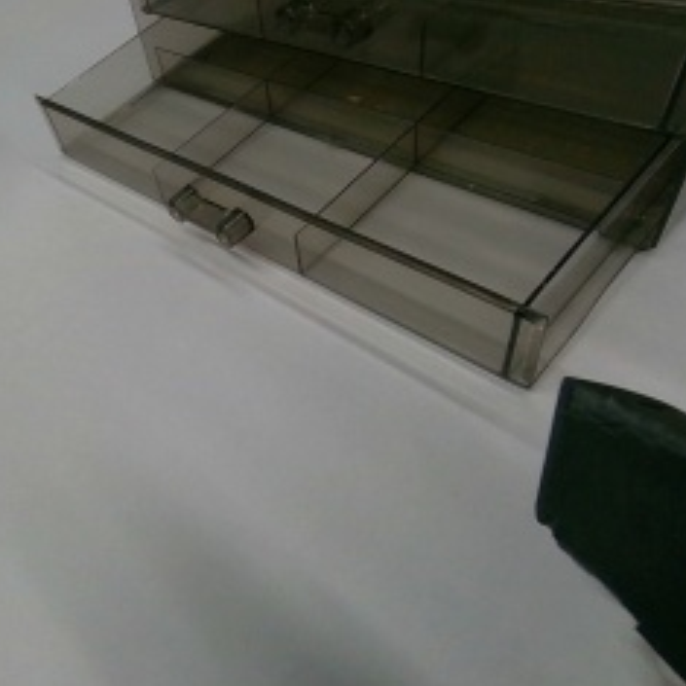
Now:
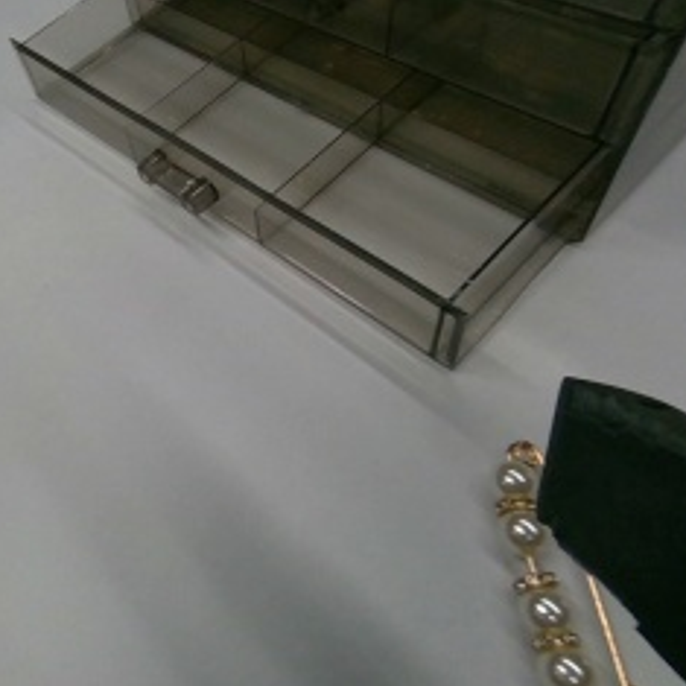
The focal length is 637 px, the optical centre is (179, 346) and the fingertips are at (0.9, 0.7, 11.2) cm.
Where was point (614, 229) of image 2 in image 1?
out of view
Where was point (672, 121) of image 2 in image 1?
out of view
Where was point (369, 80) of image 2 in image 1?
[401, 108]
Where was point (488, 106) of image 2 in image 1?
[536, 114]
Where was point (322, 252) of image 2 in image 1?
[369, 277]
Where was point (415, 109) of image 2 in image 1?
[456, 129]
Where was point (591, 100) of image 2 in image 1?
[654, 91]
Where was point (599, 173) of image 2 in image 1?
[668, 173]
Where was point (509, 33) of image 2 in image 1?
[554, 34]
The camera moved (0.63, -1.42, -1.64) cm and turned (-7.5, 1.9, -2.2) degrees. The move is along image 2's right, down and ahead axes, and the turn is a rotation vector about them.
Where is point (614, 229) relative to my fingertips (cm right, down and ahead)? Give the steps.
In image 1: out of view, so can't triangulate
Depth: about 20.5 cm
Right of the camera = (x - centre x) * depth / focal length = (614 - 179) * 20.5 / 637 = 14.0 cm
Down from the camera = (y - centre y) * depth / focal length = (229 - 346) * 20.5 / 637 = -3.8 cm
From the fingertips = (right, down, depth) - fingertips = (14.0, -3.8, 20.5) - (0.9, 0.7, 11.2) = (13.1, -4.5, 9.3) cm
Between the fingers? no
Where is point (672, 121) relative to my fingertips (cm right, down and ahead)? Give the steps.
In image 1: out of view, so can't triangulate
Depth: about 19.0 cm
Right of the camera: about 14.9 cm
Down from the camera: about -6.8 cm
From the fingertips = (right, down, depth) - fingertips = (14.9, -6.8, 19.0) - (0.9, 0.7, 11.2) = (14.0, -7.5, 7.8) cm
Between the fingers? no
